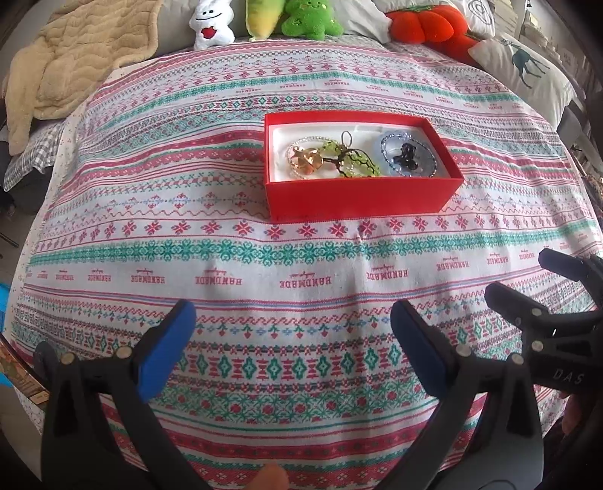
> pixel (x=260, y=199) vs pixel (x=329, y=419), which is further away
Answer in a sentence.
Of pixel (x=260, y=199) and pixel (x=329, y=419), the one farther from the camera is pixel (x=260, y=199).
> Depth ordering question: pixel (x=124, y=91) in front of pixel (x=385, y=188) relative to the camera? Return a boolean.
False
> Any idea how far pixel (x=260, y=199) is from pixel (x=338, y=310)? No need to be exact. Answer in a sentence.
As the crow flies, pixel (x=260, y=199) to pixel (x=338, y=310) is 5 inches.
> What's the depth of pixel (x=338, y=310) in this frame? No need to be exact. Answer in a sentence.
From the lens, pixel (x=338, y=310) is about 7 inches away.
> In this photo, does pixel (x=303, y=246) lie less than 4.6 inches from the point the shot was taken from? Return a boolean.
False
